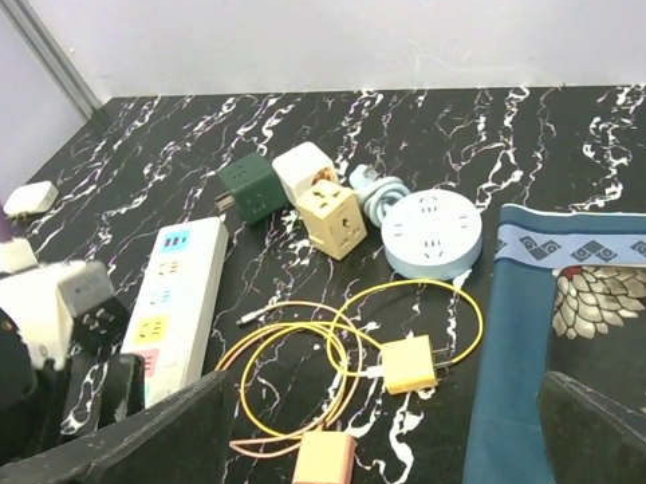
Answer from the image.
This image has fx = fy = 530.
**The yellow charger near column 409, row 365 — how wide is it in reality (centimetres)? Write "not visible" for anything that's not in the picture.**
4.4

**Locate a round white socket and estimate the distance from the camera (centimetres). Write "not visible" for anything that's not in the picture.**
column 429, row 231, 52.3 cm

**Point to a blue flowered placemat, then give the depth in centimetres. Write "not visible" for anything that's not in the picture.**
column 601, row 280, 45.9 cm

